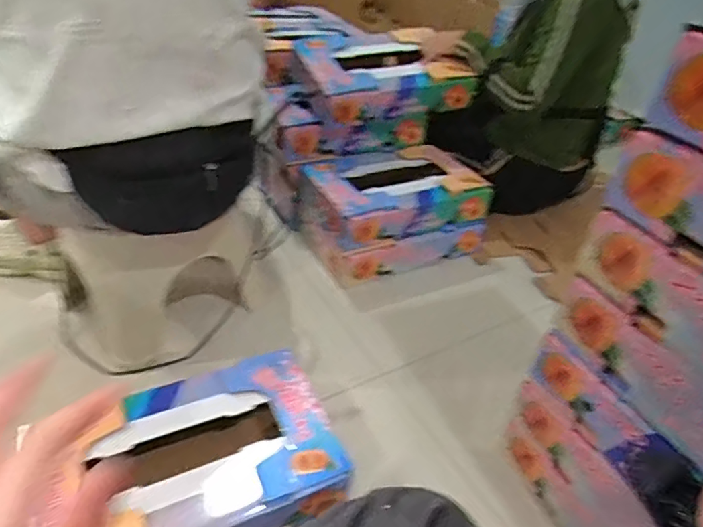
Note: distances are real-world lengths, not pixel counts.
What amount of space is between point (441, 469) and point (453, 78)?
892 millimetres

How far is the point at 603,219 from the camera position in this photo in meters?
0.575

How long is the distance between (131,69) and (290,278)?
0.636 metres

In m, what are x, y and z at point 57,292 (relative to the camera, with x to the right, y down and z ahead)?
(-0.609, 0.061, 1.053)

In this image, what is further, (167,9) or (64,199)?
(64,199)

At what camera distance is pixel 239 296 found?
1.048 meters

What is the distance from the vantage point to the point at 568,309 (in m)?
0.662

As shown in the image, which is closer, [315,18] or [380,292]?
[380,292]

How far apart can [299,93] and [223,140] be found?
48.0 cm

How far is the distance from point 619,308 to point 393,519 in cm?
34.9

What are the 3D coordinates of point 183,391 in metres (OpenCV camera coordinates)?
(-0.258, 0.196, 0.778)

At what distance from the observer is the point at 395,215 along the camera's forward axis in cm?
118.1

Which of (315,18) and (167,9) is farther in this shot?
(315,18)

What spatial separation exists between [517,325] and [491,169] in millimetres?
663

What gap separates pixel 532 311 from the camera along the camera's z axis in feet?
3.784

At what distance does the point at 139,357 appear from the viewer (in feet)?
2.980

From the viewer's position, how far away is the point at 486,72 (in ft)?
3.825

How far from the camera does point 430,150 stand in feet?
4.383

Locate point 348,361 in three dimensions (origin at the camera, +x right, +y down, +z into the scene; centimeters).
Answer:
(-0.5, 19.6, 101.1)

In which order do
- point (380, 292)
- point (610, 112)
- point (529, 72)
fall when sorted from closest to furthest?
point (380, 292) → point (529, 72) → point (610, 112)

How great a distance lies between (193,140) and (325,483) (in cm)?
51.2

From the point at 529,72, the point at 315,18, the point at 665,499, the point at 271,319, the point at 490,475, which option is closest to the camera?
the point at 665,499

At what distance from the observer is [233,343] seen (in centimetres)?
99.8
